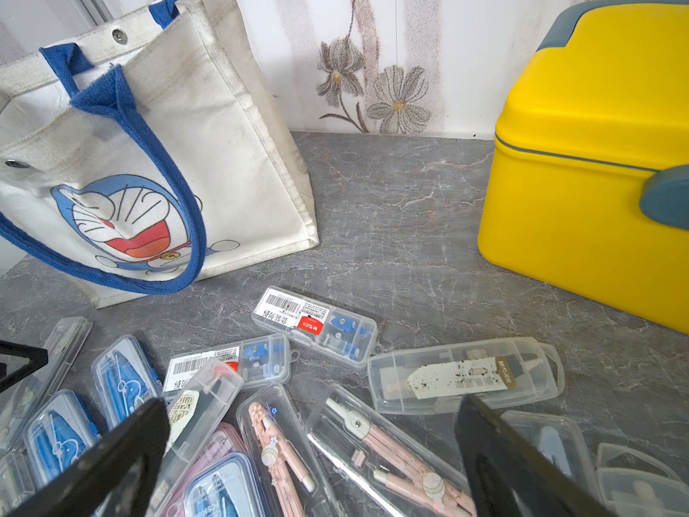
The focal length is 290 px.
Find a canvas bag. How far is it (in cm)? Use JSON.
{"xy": [147, 185], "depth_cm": 23.3}
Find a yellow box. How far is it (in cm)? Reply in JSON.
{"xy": [606, 117], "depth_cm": 15.5}
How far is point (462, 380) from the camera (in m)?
0.217
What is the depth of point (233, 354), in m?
0.285
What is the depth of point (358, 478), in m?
0.212
